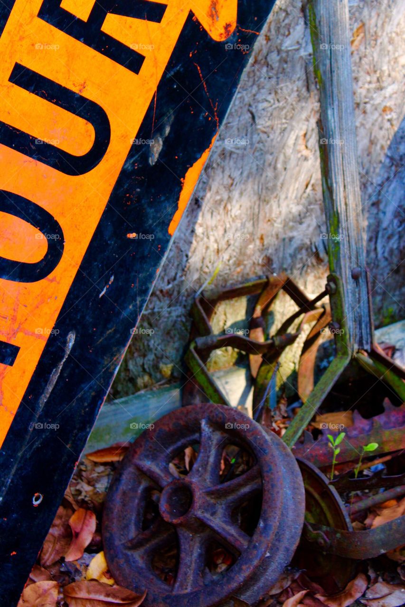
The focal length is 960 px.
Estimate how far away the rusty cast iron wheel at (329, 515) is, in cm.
95.1
